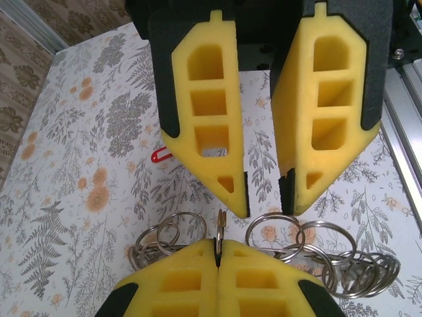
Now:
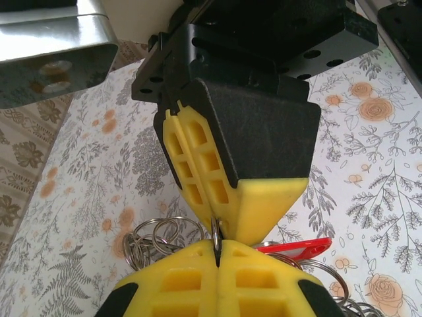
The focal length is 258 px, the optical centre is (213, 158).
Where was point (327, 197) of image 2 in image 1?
[269, 158]
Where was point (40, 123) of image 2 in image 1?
[19, 89]
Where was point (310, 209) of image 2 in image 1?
[255, 168]
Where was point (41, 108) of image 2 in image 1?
[19, 74]
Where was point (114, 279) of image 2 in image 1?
[87, 228]
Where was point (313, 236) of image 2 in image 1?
[254, 191]
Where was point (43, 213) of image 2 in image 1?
[25, 174]
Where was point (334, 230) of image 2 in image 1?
[271, 185]
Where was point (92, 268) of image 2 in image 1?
[69, 220]
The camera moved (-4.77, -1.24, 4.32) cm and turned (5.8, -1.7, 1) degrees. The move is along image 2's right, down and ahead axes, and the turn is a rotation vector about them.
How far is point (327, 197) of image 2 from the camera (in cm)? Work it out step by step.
Match in image 1: (269, 158)
Lens distortion: small
Without the rotation = (269, 158) rotated by (-5.8, 1.7, -1) degrees = (278, 183)
Disparity in x = 278 - 327 = -49 px
Pixels from centre = 278 - 213 = 65 px
Depth = (focal length * move right - pixels from centre * move ahead) / disparity = (258 * (-4.77) - 65 * 4.32) / (-49) = (-1230.66 - 280.8) / (-49) = -1511.46 / (-49) = 30.8 cm
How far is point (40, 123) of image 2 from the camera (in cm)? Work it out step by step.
Match in image 1: (19, 89)
Lens distortion: small
Without the rotation = (19, 89) rotated by (-5.8, 1.7, -1) degrees = (34, 121)
Disparity in x = 34 - 40 = -6 px, too small to triangulate
Estimated depth ~ 64.3 cm
